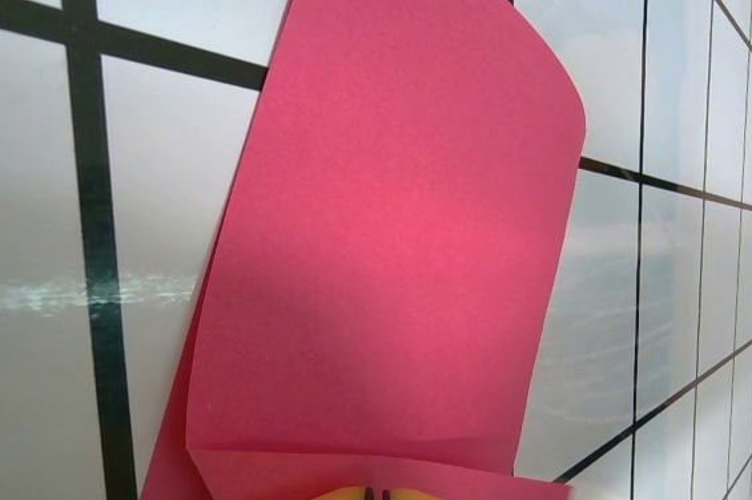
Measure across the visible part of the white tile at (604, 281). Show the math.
True span ≈ 10.4 cm
Endpoints: (568, 467), (624, 181)
Span in the image = √((624 − 568)² + (467 − 181)²) = 291 px
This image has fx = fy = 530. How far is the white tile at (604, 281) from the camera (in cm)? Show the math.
Depth = focal length × true span / span in the image = 530 × 10.4 / 291 = 18.9 cm
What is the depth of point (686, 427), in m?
0.276
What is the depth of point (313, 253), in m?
0.089
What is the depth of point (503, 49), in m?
0.127
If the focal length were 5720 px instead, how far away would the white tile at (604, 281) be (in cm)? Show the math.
Depth = focal length × true span / span in the image = 5720 × 10.4 / 291 = 204.4 cm
